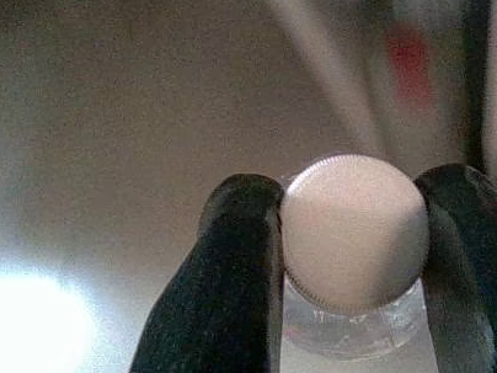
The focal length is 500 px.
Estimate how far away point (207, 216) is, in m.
0.083
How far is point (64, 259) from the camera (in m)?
0.859
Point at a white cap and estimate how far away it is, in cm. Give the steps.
Position in the image: (352, 212)
Endpoints: (354, 155), (354, 312)
Span in pixels = 312 - 155 = 157 px
Physical span ≈ 2.7 cm
Distance from the camera = focal length · physical span / span in pixels = 500 · 2.7 / 157 = 8.6 cm
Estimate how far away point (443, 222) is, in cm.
8.2
